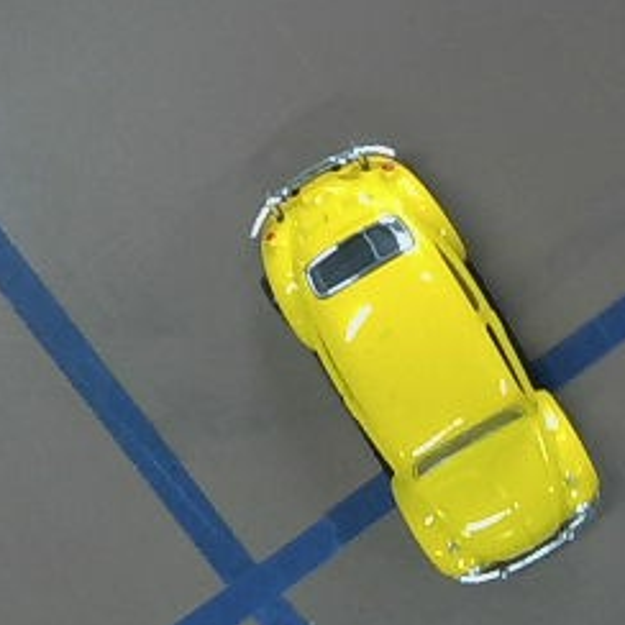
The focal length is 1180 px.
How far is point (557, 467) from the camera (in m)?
0.292
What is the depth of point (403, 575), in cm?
31.6
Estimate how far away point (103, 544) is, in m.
0.312
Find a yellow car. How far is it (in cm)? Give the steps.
Pixel: (367, 272)
Opposite edges: (307, 173), (542, 558)
Span in pixels = sqrt((542 - 307)**2 + (558 - 173)**2) = 451 px
Physical span ~ 11.5 cm
Distance = focal length * physical span / span in pixels = 1180 * 11.5 / 451 = 30.1 cm
